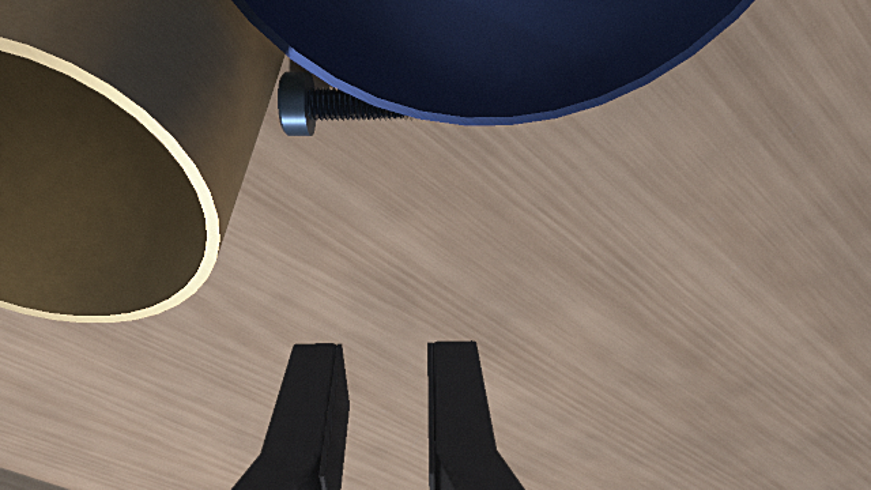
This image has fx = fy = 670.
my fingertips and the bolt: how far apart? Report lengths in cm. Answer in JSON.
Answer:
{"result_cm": 11.8}
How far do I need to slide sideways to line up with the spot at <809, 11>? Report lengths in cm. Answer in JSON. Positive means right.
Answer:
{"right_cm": 14.0}
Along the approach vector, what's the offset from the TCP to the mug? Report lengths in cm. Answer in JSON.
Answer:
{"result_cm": 9.1}
